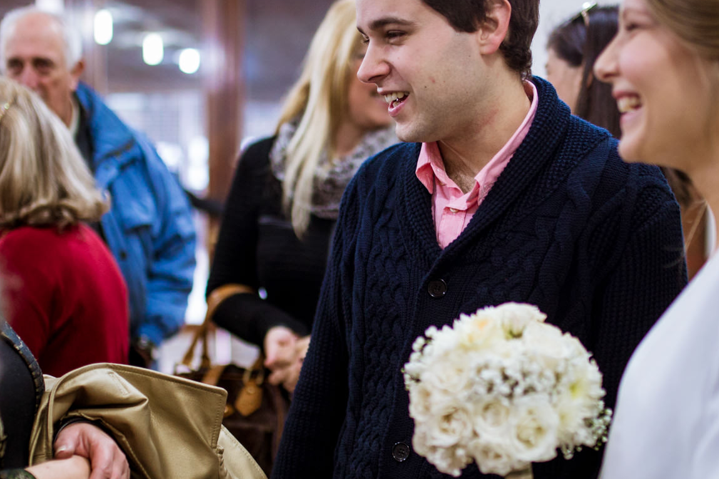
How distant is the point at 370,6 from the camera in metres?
1.65

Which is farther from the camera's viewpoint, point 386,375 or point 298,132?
point 298,132

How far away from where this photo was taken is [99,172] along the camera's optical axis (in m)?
3.28

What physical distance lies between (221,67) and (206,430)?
5936 millimetres

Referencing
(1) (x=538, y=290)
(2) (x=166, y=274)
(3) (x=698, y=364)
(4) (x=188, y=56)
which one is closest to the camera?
(3) (x=698, y=364)

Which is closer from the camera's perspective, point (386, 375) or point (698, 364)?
point (698, 364)

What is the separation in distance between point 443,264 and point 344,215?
32 cm

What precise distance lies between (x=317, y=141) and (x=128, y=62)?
5080 millimetres

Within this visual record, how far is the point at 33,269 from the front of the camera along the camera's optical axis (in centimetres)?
212

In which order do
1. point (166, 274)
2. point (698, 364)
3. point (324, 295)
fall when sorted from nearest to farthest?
point (698, 364), point (324, 295), point (166, 274)

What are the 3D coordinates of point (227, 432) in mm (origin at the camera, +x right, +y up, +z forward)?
(-237, -347, 1643)

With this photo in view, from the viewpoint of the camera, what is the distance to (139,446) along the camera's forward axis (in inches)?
57.7

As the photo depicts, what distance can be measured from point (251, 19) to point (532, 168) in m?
6.08

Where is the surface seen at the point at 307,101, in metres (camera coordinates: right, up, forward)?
(-0.15, 0.40, 2.73)

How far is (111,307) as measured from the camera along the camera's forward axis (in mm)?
2207

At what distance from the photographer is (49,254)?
7.02ft

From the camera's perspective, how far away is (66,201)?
87.4 inches

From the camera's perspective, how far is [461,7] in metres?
1.59

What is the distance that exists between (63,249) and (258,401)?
66 centimetres

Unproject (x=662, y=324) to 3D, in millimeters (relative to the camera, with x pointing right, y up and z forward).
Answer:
(348, -99, 1085)

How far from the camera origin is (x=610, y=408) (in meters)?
1.44

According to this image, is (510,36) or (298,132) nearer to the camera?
(510,36)

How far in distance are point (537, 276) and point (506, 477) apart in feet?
1.24
